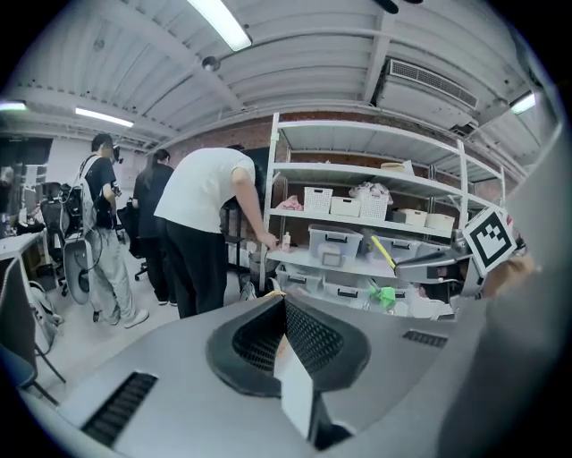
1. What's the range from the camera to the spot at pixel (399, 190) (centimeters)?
125.8 centimeters.
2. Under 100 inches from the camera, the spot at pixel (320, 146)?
Yep.
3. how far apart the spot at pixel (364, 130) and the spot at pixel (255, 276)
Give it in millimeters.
~1909 millimeters
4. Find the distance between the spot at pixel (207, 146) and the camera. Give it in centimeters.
Roughly 213.9 centimeters.
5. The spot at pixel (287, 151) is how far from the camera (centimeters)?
168.7 centimeters.
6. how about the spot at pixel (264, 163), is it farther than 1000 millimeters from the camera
Yep.
